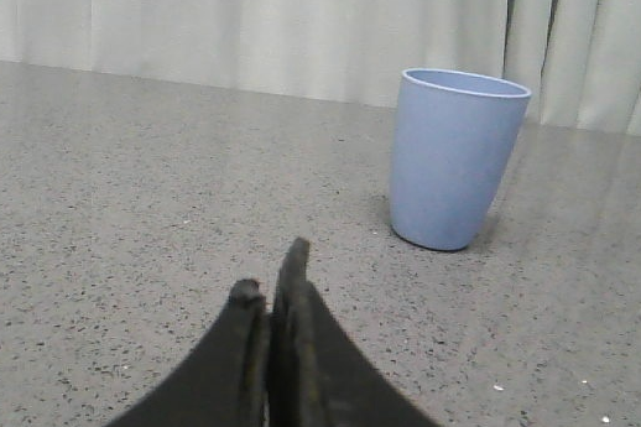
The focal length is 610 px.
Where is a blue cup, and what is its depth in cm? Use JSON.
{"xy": [454, 157], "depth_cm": 36.0}
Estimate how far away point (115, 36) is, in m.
0.753
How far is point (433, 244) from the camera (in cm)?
39.1
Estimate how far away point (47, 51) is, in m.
0.760
